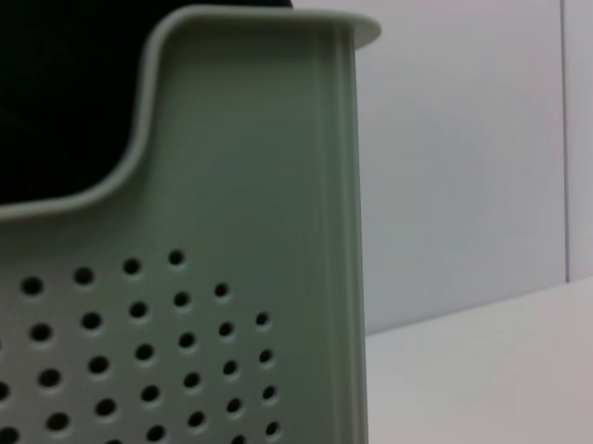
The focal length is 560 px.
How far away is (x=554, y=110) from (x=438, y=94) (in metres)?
0.118

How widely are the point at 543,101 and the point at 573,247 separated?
138 millimetres

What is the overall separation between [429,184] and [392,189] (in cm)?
3.4

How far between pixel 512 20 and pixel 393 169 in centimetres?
15.0

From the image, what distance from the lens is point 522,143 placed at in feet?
1.572

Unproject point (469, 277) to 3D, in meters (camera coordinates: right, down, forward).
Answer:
(0.148, 0.048, 0.488)

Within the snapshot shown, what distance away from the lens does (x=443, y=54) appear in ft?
1.415

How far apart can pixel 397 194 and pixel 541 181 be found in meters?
0.144

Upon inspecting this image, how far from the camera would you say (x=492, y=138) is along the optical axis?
1.531 feet

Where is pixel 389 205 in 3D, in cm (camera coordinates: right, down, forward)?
(7.3, -1.3, 44.3)

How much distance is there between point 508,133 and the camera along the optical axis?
18.57 inches

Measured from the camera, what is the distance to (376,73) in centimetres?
41.5

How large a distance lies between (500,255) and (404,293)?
9.9 centimetres

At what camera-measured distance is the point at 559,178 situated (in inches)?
19.81

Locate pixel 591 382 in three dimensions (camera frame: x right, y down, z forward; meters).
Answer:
(0.200, 0.109, 0.389)

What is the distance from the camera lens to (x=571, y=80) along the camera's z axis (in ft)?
1.579

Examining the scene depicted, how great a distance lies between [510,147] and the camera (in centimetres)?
47.6

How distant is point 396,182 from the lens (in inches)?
17.36
